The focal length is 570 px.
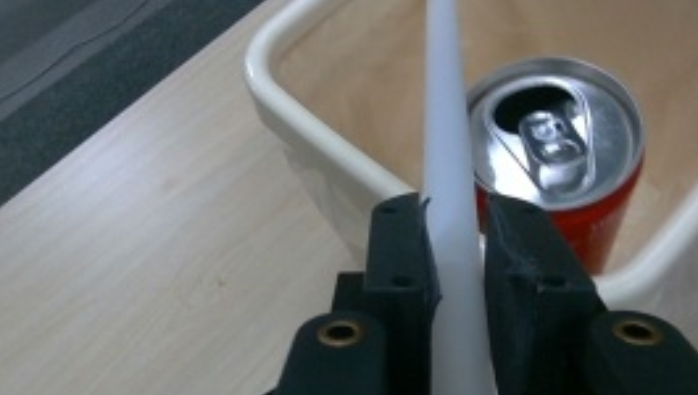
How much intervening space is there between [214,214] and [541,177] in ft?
0.821

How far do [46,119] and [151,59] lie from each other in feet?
0.927

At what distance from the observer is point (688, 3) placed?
215 millimetres

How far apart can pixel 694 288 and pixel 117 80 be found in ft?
4.902

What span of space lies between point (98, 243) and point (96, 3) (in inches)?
59.47

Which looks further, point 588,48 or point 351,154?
point 588,48

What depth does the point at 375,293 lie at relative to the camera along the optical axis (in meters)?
0.077

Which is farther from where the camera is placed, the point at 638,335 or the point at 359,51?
the point at 359,51

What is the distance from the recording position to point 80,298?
13.85 inches

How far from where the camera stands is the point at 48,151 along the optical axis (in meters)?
1.383

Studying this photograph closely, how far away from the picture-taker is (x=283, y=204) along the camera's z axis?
35.7 cm

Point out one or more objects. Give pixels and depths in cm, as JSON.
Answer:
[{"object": "red can", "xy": [557, 140], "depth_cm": 15.7}]

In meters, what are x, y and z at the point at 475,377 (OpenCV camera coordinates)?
(0.019, 0.027, 0.084)

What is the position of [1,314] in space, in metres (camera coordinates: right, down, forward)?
(-0.203, 0.069, 0.358)

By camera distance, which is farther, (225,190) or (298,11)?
(225,190)

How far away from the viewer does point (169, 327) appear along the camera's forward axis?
32.8 centimetres

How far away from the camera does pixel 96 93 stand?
57.51 inches

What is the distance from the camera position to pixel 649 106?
0.262 meters
